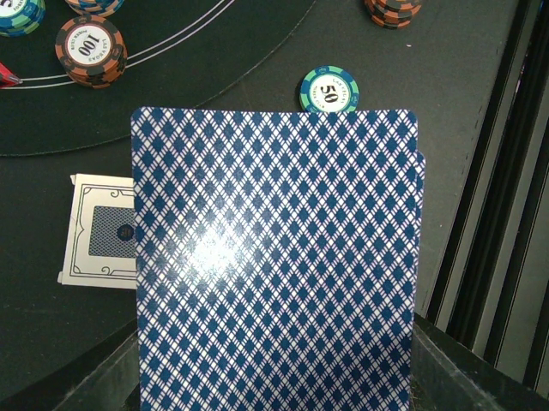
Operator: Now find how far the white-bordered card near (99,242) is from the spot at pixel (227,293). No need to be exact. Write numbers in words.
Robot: fifteen centimetres
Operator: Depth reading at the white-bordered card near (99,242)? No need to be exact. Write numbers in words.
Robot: nineteen centimetres
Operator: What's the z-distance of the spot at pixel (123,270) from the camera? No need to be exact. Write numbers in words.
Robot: nineteen centimetres
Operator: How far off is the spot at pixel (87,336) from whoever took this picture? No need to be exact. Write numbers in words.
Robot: twenty centimetres
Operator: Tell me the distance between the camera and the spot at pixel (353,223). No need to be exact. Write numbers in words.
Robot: seven centimetres
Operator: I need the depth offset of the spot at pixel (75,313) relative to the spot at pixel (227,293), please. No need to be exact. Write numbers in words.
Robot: thirteen centimetres
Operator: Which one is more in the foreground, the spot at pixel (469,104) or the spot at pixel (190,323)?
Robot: the spot at pixel (190,323)
